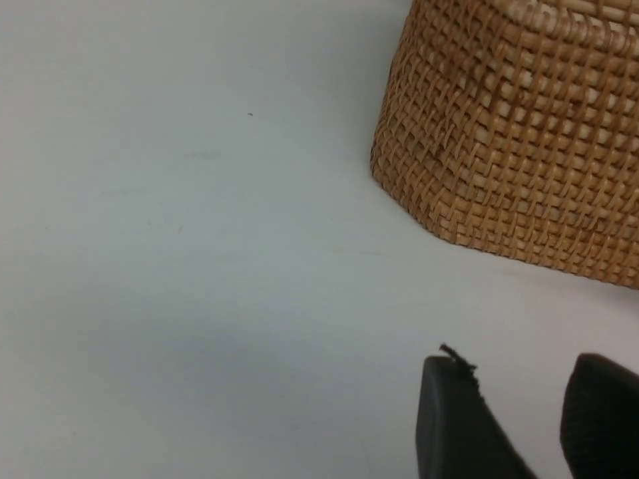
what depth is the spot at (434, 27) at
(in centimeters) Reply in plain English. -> In this image, the depth of the spot at (434, 27) is roughly 28.2 centimeters.
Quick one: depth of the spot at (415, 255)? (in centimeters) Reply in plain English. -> In camera coordinates, the spot at (415, 255) has a depth of 30.6 centimeters.
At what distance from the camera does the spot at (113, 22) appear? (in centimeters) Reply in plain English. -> Looking through the camera, the spot at (113, 22) is about 41.0 centimeters away.
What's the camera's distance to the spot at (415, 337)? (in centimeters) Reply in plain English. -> The spot at (415, 337) is at a depth of 26.8 centimeters.
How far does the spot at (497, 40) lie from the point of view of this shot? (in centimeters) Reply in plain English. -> The spot at (497, 40) lies at roughly 25.0 centimeters from the camera.
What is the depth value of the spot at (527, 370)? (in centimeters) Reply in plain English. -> The estimated depth of the spot at (527, 370) from the camera is 26.8 centimeters.
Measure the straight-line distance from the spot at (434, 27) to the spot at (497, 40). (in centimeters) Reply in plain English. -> The spot at (497, 40) lies at a distance from the spot at (434, 27) of about 4.1 centimeters.
